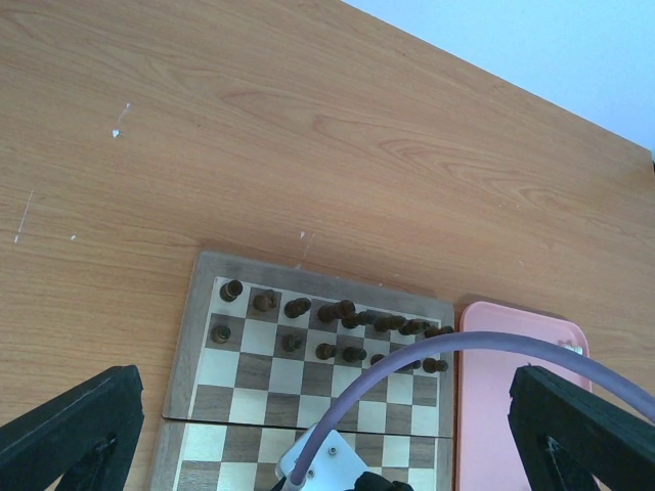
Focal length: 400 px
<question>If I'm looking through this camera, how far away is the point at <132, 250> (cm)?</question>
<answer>35.8 centimeters</answer>
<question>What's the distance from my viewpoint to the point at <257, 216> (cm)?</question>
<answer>41.4 centimeters</answer>
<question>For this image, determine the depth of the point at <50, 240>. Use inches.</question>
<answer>13.1 inches</answer>
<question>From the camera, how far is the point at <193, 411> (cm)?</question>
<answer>32.5 centimeters</answer>
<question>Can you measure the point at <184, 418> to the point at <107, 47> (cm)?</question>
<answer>35.9 centimeters</answer>
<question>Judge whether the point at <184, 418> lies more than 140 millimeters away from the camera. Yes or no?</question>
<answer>Yes</answer>
